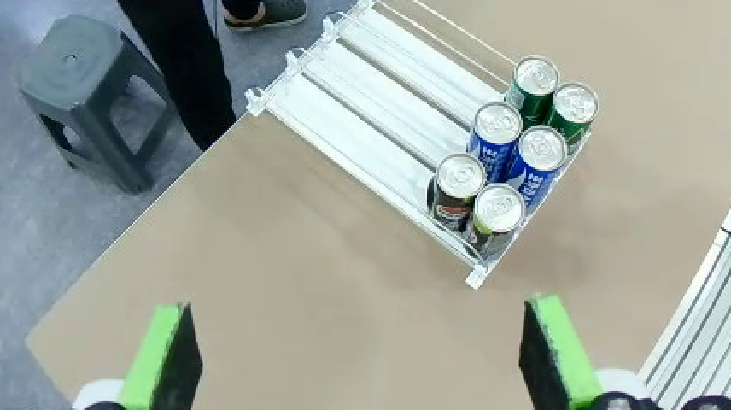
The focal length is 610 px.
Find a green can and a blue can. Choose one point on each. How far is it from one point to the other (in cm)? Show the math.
Green can: pixel (573, 115), depth ~ 63.1 cm
Blue can: pixel (497, 125), depth ~ 62.9 cm
Gap across the image ~ 8.5 cm
Depth gap = 63.1 - 62.9 = 0.2 cm
Distance = sqrt(gap across the image**2 + depth gap**2) = sqrt(8.5**2 + 0.2**2) = 8.5 cm
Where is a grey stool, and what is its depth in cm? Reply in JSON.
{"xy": [76, 74], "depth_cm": 142.5}
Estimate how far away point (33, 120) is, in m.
1.854
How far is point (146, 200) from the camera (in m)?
1.708
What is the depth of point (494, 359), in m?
0.648
